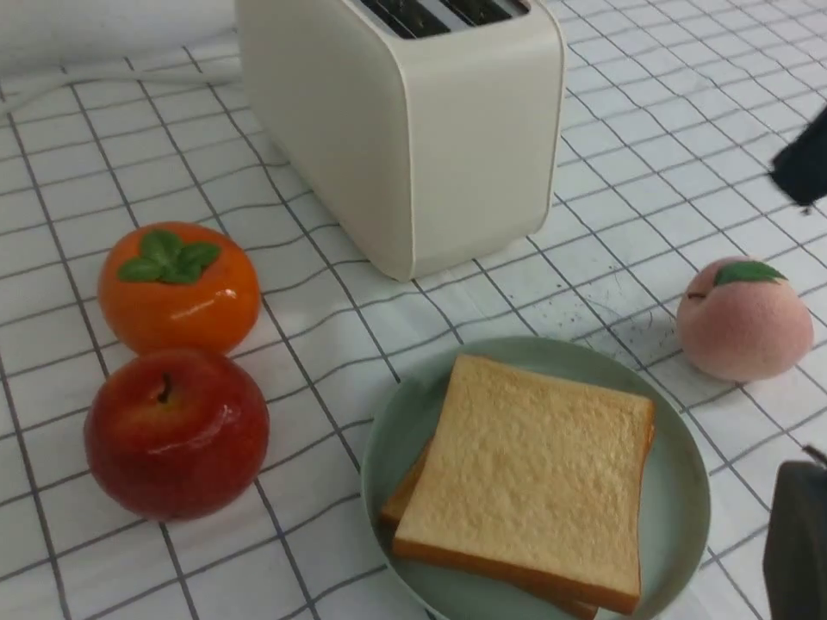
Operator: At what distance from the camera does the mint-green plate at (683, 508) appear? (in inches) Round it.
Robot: roughly 16 inches
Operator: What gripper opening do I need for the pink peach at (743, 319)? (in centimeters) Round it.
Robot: roughly 7 centimeters
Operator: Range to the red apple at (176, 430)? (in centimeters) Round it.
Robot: roughly 34 centimeters
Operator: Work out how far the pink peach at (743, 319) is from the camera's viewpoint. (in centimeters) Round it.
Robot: roughly 43 centimeters
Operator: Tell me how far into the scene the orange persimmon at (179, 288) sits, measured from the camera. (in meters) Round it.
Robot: roughly 0.41 meters
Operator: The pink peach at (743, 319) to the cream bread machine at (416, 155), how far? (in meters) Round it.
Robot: roughly 0.20 meters
